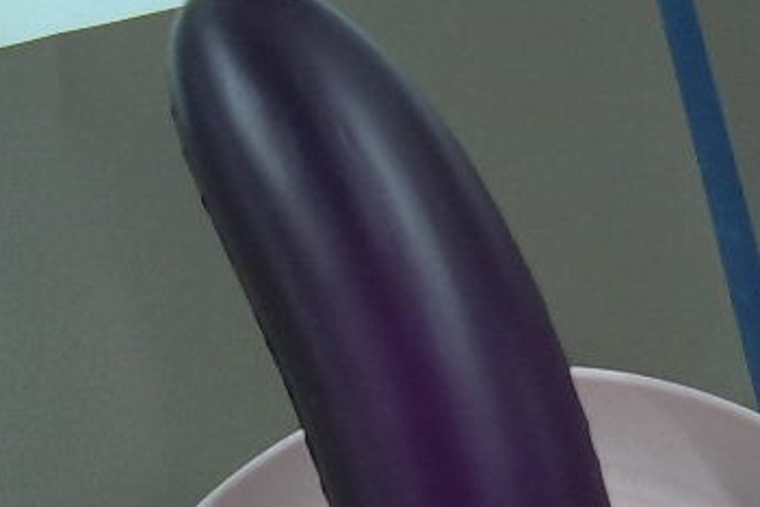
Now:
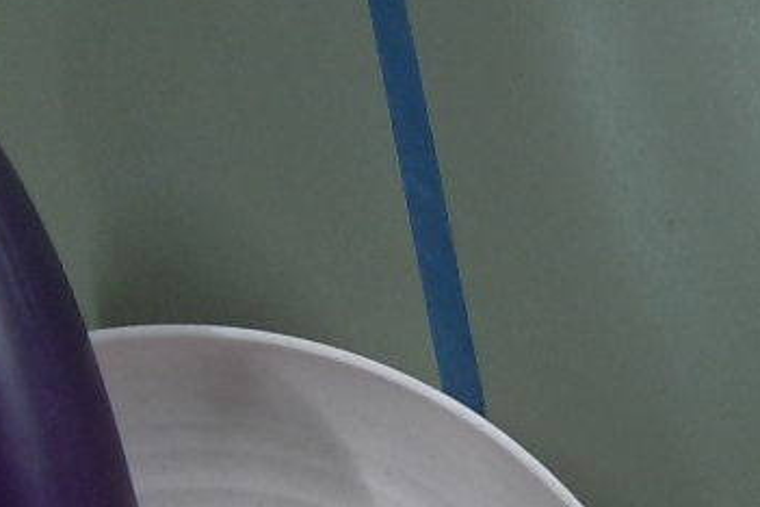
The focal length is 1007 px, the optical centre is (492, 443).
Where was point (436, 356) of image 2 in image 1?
[754, 389]
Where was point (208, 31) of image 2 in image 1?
[527, 103]
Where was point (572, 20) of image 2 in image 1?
out of view
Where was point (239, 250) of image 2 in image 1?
[561, 298]
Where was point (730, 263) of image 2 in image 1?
out of view
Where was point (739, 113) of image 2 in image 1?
out of view
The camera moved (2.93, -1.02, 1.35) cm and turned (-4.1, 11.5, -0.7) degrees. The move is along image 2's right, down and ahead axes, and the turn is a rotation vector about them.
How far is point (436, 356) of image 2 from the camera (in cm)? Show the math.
In image 1: (754, 389)
Lens distortion: small
Corrected for the turn = (754, 389) rotated by (4.1, -11.5, 0.7) degrees = (548, 321)
Disparity in x = 548 - 436 = 112 px
Pixels from centre = 548 - 492 = 56 px
Depth = (focal length * move right - pixels from centre * move ahead) / disparity = (1007 * 2.93 - 56 * 1.35) / 112 = (2950.51 - 75.6) / 112 = 2874.91 / 112 = 25.7 cm
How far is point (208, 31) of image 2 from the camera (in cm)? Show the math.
In image 1: (527, 103)
Lens distortion: small
Corrected for the turn = (527, 103) rotated by (4.1, -11.5, 0.7) degrees = (326, 15)
Disparity in x = 326 - 208 = 118 px
Pixels from centre = 326 - 492 = -166 px
Depth = (focal length * move right - pixels from centre * move ahead) / disparity = (1007 * 2.93 - (-166) * 1.35) / 118 = (2950.51 - (-224.1)) / 118 = 3174.61 / 118 = 26.9 cm
